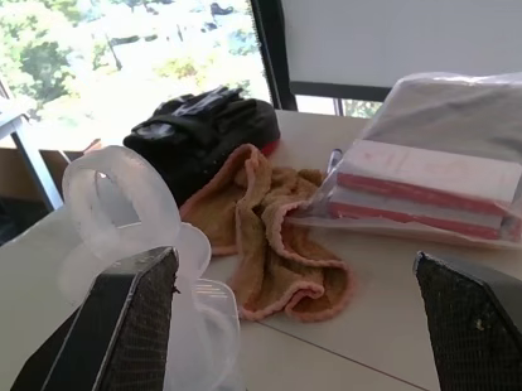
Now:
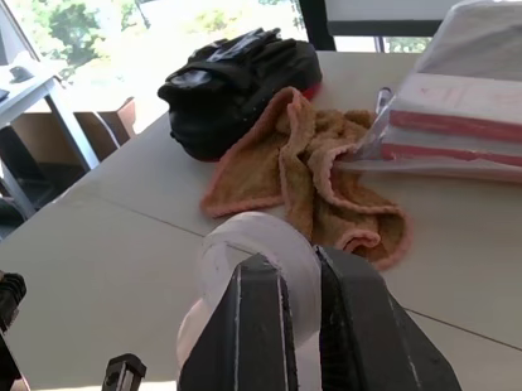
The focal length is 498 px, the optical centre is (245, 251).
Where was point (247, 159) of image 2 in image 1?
[206, 209]
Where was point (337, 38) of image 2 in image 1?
[298, 97]
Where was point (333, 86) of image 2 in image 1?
[290, 144]
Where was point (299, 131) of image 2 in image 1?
[255, 186]
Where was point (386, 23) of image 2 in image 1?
[344, 87]
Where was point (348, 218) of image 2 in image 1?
[296, 270]
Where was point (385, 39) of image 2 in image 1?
[343, 101]
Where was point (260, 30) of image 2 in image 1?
[224, 89]
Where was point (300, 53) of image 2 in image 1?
[260, 112]
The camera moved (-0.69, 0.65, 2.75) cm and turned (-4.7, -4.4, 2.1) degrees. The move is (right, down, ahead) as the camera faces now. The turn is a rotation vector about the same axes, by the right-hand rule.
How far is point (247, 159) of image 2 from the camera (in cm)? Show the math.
In image 1: (206, 209)
Lens distortion: small
With the camera's turn undone = (206, 209) rotated by (4.7, 4.4, -2.1) degrees = (242, 168)
Disparity in y = 168 − 159 = 9 px, too small to triangulate
Depth by eye ≈ 58.3 cm
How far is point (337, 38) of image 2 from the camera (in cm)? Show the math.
In image 1: (298, 97)
Lens distortion: small
With the camera's turn undone = (298, 97) rotated by (4.7, 4.4, -2.1) degrees = (333, 46)
Disparity in y = 46 − 38 = 8 px, too small to triangulate
Depth by eye ≈ 108.8 cm
